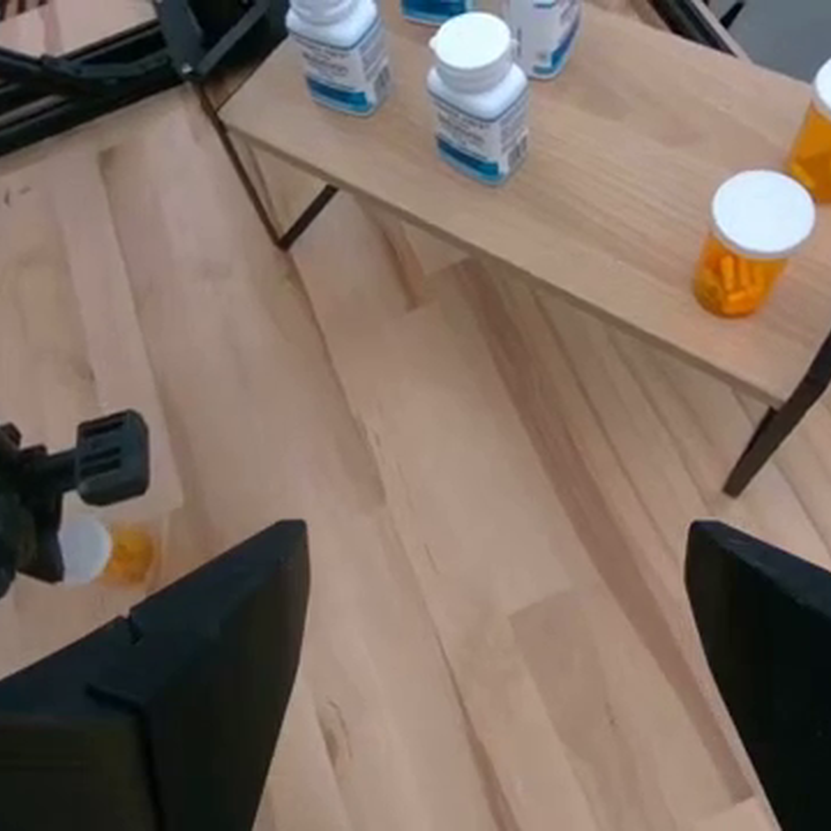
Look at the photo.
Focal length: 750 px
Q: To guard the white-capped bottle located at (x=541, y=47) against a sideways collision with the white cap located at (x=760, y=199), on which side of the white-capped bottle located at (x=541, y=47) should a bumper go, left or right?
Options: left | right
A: right
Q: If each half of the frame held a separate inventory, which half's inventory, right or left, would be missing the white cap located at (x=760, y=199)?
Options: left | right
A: left
